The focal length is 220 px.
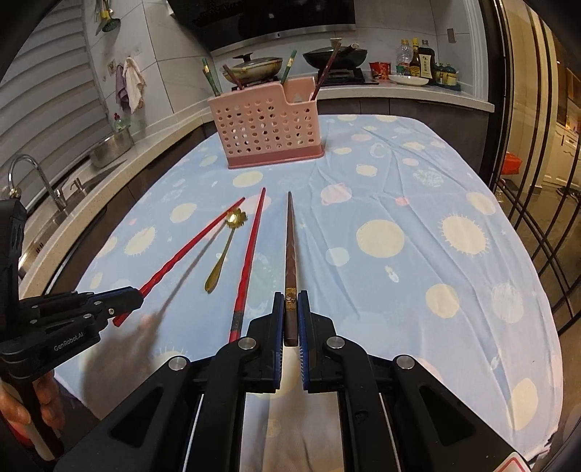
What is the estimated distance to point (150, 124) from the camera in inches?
33.60

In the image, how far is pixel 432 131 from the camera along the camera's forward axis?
433mm

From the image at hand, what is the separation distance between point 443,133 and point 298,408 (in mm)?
1051

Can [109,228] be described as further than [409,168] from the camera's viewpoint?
Yes

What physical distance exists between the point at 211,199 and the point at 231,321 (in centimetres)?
21.7

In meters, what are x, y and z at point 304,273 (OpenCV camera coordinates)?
(0.012, 0.027, 0.206)

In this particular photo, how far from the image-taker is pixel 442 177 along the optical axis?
0.28 meters

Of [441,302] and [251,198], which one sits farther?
[251,198]

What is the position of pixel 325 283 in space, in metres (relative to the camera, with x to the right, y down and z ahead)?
(0.030, 0.034, 0.195)

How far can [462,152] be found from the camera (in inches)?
29.45

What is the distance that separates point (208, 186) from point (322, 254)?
26.1 centimetres

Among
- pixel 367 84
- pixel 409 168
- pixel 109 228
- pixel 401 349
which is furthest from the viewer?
pixel 367 84

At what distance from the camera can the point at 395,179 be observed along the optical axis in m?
0.29

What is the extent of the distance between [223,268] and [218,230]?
68 mm

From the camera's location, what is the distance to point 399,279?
0.18 m

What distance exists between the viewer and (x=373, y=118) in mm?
503

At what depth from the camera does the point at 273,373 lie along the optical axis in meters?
0.06
